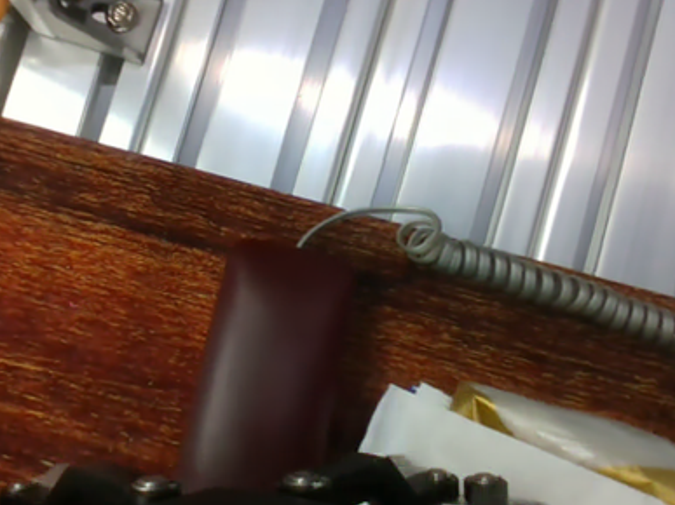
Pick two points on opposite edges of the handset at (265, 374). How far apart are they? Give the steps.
True size ≈ 4.7 cm
Edge pixels: (205, 360), (335, 392)
Size in the image = sqrt((335 - 205)^2 + (392 - 360)^2) = 134 px
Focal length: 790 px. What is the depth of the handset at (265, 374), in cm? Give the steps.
Distance = focal length * true size / size in the image = 790 * 4.7 / 134 = 27.7 cm
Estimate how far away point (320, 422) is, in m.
0.27
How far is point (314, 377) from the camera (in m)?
0.27
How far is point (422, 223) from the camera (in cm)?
29.2
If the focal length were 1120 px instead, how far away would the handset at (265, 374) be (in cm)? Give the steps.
Distance = focal length * true size / size in the image = 1120 * 4.7 / 134 = 39.3 cm
